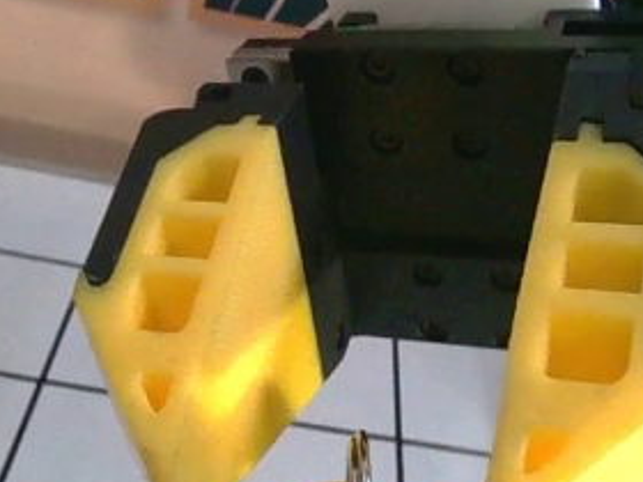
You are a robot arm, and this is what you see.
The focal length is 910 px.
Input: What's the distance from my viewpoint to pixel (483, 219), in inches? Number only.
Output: 6.9
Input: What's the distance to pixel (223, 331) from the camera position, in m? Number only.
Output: 0.133
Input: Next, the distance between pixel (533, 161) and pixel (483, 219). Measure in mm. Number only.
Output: 17
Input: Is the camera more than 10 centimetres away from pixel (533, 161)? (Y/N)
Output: Y
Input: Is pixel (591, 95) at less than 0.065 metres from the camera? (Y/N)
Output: N
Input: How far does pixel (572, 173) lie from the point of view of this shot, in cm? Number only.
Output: 13.0
